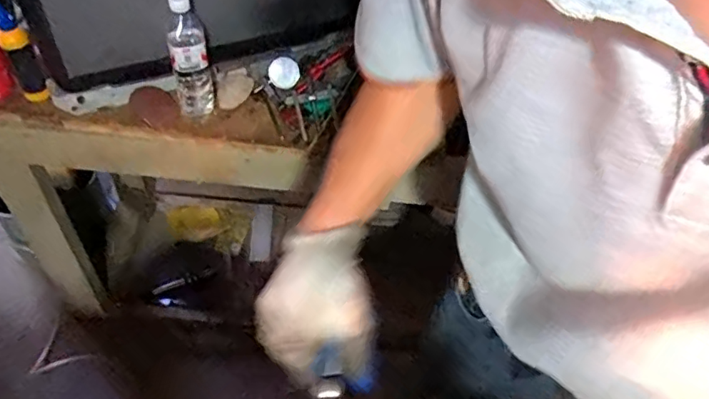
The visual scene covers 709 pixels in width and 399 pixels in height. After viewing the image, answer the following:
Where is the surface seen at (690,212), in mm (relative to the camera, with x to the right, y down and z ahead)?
(149, 6, 250)

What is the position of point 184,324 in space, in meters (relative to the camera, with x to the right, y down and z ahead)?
(-0.448, 0.329, 1.443)

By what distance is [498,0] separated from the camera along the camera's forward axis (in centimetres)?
28.1

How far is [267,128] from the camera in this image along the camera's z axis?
3.279 feet

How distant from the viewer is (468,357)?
24.77 inches

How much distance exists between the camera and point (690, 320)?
0.272 m

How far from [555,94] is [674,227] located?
0.275 feet

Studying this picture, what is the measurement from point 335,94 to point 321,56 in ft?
0.388

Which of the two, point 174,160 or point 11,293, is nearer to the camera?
point 174,160

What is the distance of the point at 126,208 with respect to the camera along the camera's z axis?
1.634 metres

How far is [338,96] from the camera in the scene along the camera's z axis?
1.017m

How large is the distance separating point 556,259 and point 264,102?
0.776 meters

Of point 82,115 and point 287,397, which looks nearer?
point 82,115

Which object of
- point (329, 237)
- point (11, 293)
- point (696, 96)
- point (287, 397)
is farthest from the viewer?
point (11, 293)

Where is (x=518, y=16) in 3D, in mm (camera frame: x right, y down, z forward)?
(80, -89, 274)

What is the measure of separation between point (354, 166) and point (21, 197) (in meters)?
0.960

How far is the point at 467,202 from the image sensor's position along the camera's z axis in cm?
49.5

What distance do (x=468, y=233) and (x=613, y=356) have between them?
7.28 inches

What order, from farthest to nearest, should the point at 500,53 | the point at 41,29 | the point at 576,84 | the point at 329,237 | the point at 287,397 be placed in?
the point at 287,397 → the point at 41,29 → the point at 329,237 → the point at 500,53 → the point at 576,84

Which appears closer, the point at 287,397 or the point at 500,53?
the point at 500,53

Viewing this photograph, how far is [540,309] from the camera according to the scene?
41.2cm

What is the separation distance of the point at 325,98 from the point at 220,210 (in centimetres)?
84.5

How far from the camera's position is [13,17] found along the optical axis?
913 mm
